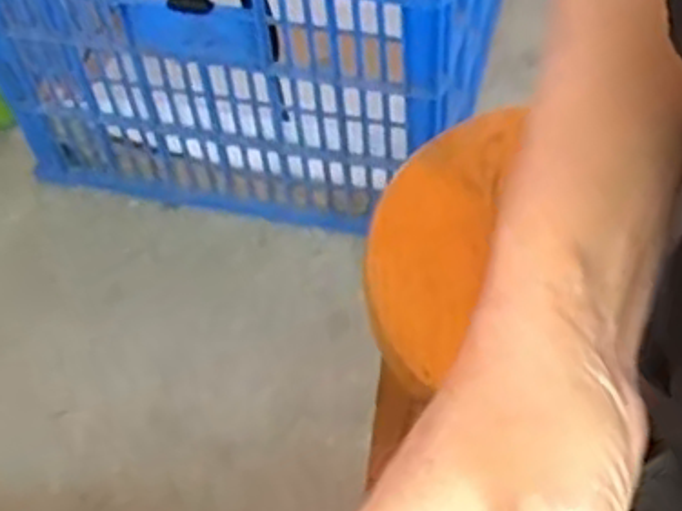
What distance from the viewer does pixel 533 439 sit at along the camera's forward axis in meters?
0.22

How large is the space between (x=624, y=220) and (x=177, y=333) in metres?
1.24

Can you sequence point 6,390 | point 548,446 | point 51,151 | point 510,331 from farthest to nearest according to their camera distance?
1. point 51,151
2. point 6,390
3. point 510,331
4. point 548,446

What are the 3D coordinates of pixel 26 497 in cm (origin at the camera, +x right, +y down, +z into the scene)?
(-37.8, 28.8, 134.2)

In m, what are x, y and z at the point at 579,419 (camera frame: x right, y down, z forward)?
(0.051, 0.034, 0.225)

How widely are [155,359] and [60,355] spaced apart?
130mm

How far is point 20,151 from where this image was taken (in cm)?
169.0

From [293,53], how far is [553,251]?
3.329ft

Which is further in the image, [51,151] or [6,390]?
[51,151]

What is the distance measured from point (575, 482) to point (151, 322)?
131.4cm

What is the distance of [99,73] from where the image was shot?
1.47 metres

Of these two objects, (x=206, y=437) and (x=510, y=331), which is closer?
(x=510, y=331)

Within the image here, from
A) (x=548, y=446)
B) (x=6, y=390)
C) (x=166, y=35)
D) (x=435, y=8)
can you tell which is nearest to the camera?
(x=548, y=446)

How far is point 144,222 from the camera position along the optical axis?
1.60 m

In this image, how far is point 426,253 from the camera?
0.71 m

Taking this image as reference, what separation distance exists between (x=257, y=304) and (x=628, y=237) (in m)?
1.23

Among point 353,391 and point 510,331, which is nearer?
point 510,331

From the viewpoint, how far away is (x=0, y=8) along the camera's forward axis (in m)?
1.39

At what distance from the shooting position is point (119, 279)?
1.55 meters

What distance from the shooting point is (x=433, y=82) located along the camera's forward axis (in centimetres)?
124.0

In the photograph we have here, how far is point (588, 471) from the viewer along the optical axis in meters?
0.22

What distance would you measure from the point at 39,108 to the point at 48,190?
0.16 metres

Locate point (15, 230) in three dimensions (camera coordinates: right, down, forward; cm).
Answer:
(-48.6, -4.2, 161.4)
